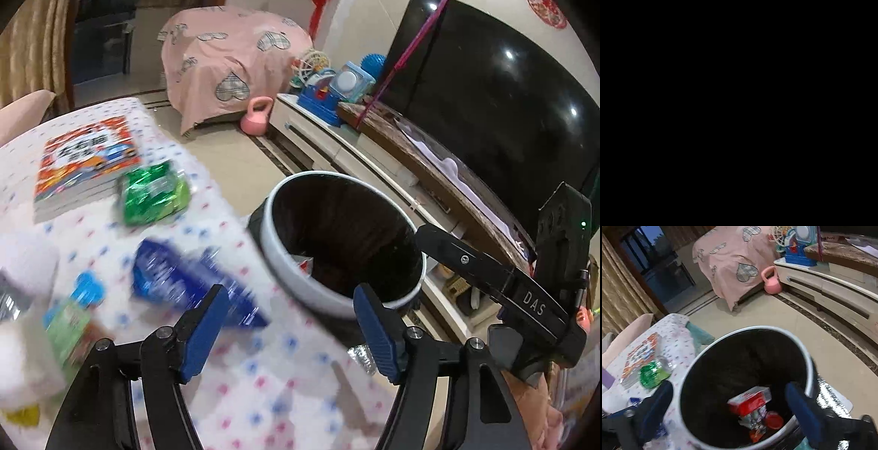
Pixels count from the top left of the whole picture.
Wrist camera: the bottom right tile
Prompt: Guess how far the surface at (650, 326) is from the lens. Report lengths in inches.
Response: roughly 70.8 in

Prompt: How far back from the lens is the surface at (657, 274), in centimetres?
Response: roughly 297.3 cm

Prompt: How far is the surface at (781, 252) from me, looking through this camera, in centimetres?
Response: roughly 114.3 cm

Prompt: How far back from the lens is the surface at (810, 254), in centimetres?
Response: roughly 69.2 cm

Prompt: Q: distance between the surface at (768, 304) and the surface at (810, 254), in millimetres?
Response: roughly 650 mm

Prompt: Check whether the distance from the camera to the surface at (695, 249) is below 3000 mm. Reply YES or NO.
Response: YES

